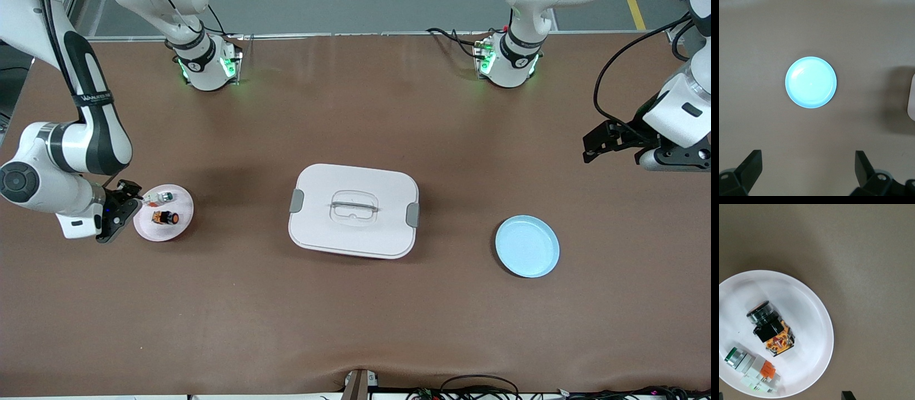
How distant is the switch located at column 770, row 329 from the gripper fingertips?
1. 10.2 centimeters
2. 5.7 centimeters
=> 1
